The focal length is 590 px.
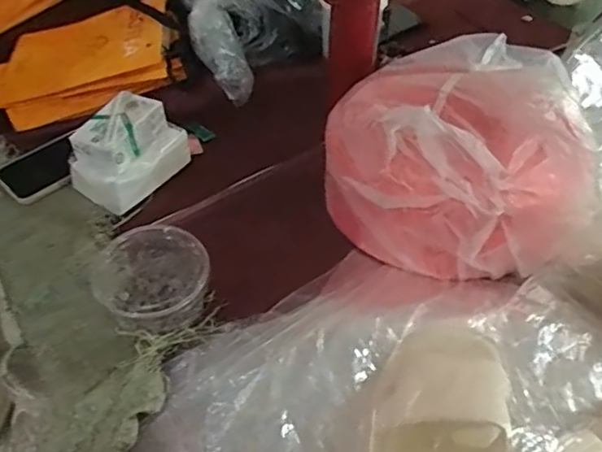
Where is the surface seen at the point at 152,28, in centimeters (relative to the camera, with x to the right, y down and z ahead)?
(-21.9, -29.2, 86.4)

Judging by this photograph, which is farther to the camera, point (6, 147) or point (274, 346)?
point (6, 147)

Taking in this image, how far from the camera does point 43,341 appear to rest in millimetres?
608

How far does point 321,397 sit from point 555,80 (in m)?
0.44

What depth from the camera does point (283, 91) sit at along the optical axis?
89.9cm

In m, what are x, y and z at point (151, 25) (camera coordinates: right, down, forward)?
(-0.221, -0.297, 0.865)

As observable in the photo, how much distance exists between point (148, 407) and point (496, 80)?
0.49 metres

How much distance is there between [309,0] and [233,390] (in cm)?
62.4

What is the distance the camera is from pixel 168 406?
1.739 ft

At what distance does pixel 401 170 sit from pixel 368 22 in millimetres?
277

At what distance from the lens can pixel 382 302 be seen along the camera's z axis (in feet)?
2.05

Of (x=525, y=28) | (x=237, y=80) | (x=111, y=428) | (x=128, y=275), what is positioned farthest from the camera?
(x=525, y=28)

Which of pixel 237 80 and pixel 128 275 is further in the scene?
pixel 237 80

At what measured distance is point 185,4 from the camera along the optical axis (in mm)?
922

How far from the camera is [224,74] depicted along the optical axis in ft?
2.75

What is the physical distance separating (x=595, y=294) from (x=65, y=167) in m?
0.64

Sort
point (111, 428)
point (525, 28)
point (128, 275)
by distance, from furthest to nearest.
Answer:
1. point (525, 28)
2. point (128, 275)
3. point (111, 428)

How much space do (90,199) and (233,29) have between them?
13.66 inches

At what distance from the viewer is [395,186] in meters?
0.55

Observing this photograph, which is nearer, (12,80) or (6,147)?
(6,147)

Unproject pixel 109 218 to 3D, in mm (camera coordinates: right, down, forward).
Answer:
(-228, -9, 696)

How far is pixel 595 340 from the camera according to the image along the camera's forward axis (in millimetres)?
589

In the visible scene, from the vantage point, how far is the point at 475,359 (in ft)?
1.67
